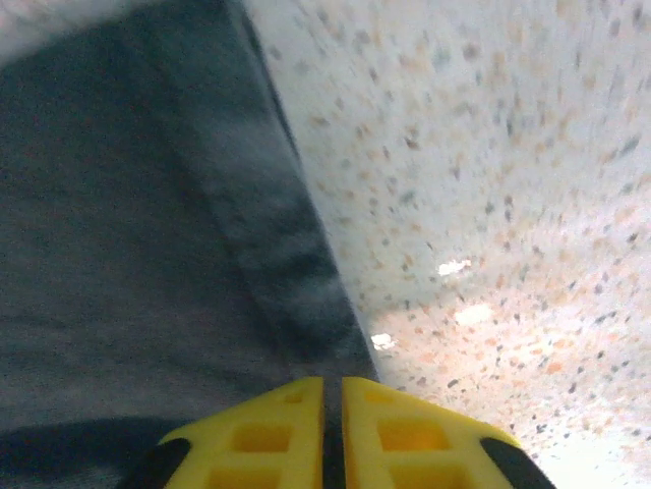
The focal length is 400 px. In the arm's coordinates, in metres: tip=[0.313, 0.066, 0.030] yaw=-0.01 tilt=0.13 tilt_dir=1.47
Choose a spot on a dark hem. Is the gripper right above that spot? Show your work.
Dark hem: at (276, 256)
Spot straight below the gripper: (331, 354)
Error right in the picture ≈ -0.014 m
Error up in the picture ≈ 0.029 m
Picture right, in the arm's axes = (cos(yaw), sin(yaw)) = (cos(-0.01), sin(-0.01)) = (1.000, -0.010)
Picture up, in the arm's axes = (-sin(yaw), cos(yaw)) = (0.010, 1.000)
Move = error right * picture right + error up * picture up = -0.014 * (1.000, -0.010) + 0.029 * (0.010, 1.000) = (-0.014, 0.029) m
Target = tip + move = (0.313, 0.066) + (-0.014, 0.029) = (0.299, 0.095) m
Length of the move = sqrt((-0.014)^2 + 0.029^2) = 0.032 m
Lined up (within 0.02 m)? 0.032 >= 0.02, so no
